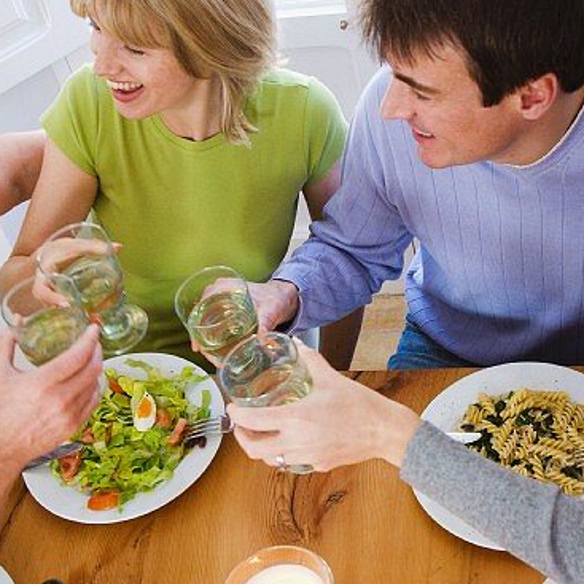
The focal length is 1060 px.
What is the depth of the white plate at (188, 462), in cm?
147.9
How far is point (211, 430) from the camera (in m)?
1.549
